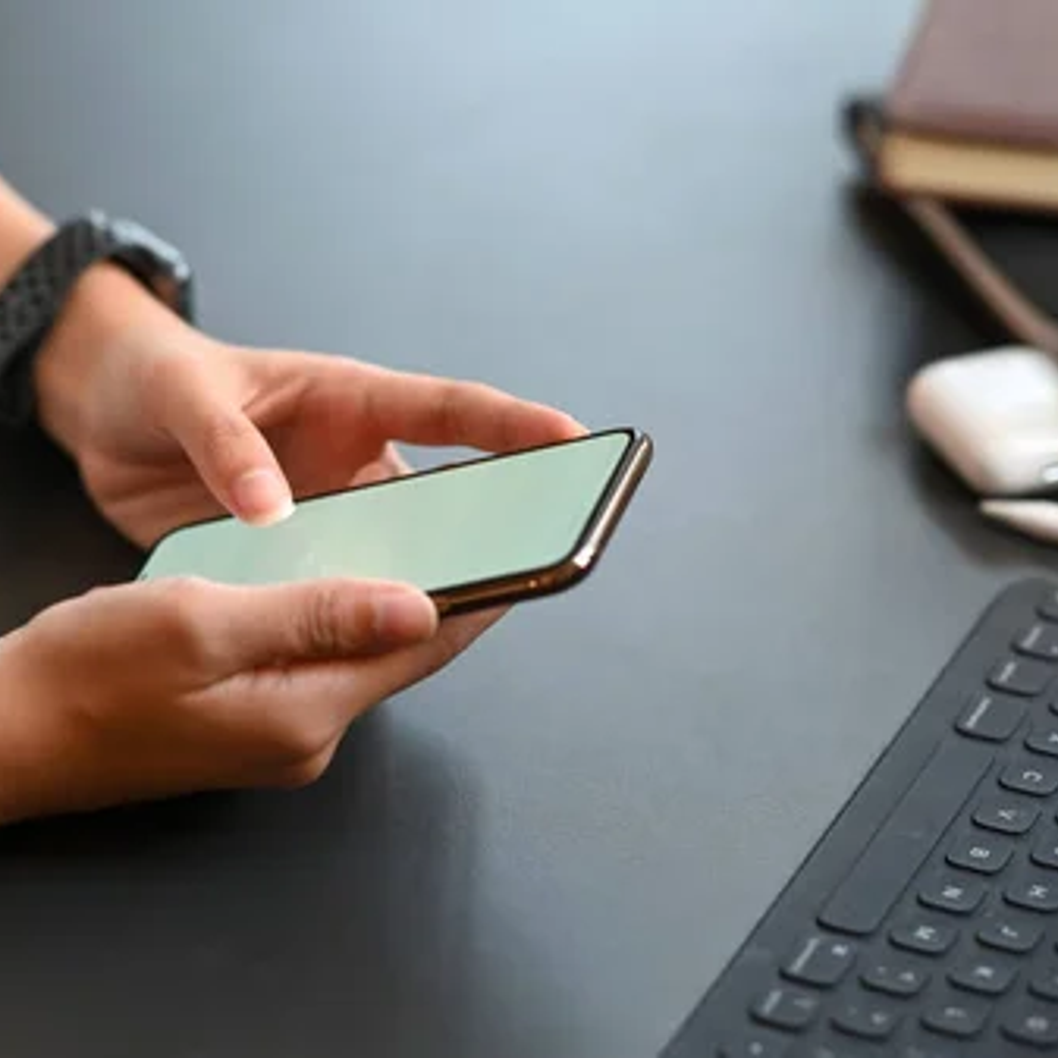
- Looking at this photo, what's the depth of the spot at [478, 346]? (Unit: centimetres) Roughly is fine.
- Approximately 123 cm
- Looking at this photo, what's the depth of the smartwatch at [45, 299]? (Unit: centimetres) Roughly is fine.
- Approximately 121 cm
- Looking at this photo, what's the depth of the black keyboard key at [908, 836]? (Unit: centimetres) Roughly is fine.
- Approximately 102 cm
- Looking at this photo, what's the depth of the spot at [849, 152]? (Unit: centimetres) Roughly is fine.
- Approximately 133 cm
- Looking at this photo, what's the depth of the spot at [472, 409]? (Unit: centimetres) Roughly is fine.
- Approximately 110 cm
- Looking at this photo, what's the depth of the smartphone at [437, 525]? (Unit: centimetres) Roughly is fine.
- Approximately 104 cm
